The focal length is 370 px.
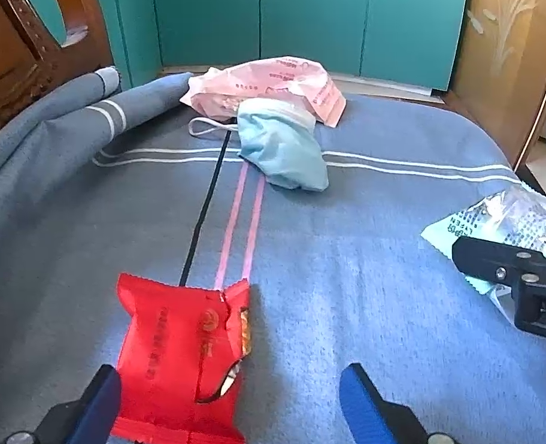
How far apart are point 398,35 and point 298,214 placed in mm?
1459

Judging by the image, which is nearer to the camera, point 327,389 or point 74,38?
point 327,389

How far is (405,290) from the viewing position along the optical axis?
0.198 meters

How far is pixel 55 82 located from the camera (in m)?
0.245

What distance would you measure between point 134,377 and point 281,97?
261 millimetres

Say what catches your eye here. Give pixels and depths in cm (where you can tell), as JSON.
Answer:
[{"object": "torn red snack wrapper", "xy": [177, 362], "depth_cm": 14.0}, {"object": "blue-grey cloth", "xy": [363, 280], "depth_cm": 20.3}, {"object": "clear wrapper", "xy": [513, 224]}]

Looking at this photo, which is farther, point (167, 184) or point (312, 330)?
point (167, 184)

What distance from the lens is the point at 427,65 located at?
1.427 metres

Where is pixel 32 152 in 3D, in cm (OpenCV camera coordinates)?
(-14.7, -4.9, 19.1)

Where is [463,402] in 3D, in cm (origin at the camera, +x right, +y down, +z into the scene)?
(9.7, 8.4, 14.7)

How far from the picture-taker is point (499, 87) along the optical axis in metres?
1.080

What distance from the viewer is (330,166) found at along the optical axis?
281 mm

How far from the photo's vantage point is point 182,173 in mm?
272

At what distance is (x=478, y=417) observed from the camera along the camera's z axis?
0.462 feet

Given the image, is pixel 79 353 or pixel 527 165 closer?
pixel 79 353

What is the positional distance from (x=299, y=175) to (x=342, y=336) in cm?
11.1

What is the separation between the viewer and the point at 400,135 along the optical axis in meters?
0.315

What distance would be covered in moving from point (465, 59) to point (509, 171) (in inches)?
54.29
